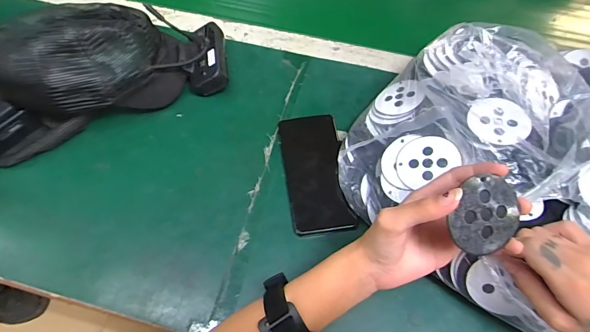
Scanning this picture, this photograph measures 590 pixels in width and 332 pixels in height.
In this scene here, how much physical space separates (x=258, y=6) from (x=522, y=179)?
913mm

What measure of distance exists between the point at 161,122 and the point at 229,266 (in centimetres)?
21.7

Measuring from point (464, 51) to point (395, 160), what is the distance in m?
0.138

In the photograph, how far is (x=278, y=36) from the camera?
56.0 centimetres

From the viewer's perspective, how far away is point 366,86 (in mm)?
533

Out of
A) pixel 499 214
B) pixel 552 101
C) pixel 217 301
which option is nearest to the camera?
pixel 499 214

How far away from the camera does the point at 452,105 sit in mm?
388

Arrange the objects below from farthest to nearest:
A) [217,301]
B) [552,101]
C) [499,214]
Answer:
[552,101], [217,301], [499,214]

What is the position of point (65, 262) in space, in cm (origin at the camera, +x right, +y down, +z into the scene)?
(-24.8, 10.4, 39.8)

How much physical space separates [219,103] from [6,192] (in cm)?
27.7

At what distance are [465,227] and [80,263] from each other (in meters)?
0.384

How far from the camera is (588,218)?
0.347 m

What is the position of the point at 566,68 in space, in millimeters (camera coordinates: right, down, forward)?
(305, -110, 414)

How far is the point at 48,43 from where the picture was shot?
1.297ft

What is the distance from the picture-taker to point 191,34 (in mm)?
534

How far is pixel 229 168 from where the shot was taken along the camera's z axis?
45.6cm

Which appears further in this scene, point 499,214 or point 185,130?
point 185,130

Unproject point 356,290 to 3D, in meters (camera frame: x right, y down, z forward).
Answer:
(0.054, 0.110, 0.324)

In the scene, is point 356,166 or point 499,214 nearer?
point 499,214

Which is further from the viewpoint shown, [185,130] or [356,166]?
[185,130]

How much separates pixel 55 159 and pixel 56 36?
0.499 feet

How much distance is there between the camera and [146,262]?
39.8 cm

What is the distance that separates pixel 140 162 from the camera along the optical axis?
1.511ft
